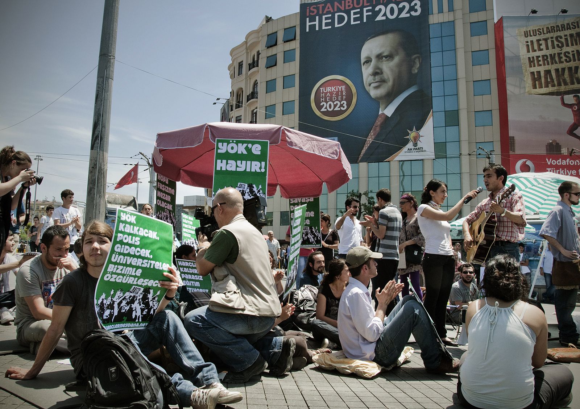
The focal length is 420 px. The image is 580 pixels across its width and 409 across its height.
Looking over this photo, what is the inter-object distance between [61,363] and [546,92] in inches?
1658

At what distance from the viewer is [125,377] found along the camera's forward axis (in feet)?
8.48

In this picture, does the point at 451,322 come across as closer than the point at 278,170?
Yes

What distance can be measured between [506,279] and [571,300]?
3.06 m

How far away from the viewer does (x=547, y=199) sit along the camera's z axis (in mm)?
9266

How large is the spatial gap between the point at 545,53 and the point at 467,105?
802 centimetres

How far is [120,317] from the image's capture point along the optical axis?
9.76 feet

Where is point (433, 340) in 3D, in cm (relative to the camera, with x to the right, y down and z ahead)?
(133, 126, 392)

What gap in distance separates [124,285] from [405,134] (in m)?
37.8

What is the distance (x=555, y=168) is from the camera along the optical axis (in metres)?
35.6

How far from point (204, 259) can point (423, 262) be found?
118 inches

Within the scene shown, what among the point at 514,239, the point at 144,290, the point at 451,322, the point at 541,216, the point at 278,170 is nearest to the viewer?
the point at 144,290

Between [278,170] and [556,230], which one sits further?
[278,170]

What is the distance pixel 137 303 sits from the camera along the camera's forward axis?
10.1ft

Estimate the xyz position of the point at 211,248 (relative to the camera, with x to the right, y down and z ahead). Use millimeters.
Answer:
(-624, 354, 3391)

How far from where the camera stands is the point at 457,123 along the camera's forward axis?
37719 millimetres

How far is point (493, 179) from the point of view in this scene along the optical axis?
202 inches

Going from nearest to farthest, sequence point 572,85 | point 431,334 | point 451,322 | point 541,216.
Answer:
point 431,334, point 451,322, point 541,216, point 572,85

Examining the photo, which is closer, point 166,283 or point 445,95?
point 166,283

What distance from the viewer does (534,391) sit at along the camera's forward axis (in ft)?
9.25

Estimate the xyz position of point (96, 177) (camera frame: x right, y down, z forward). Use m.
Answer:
(-2.84, -0.40, 6.22)

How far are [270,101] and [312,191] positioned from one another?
37.4 metres

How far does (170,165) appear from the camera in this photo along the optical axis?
25.3 ft
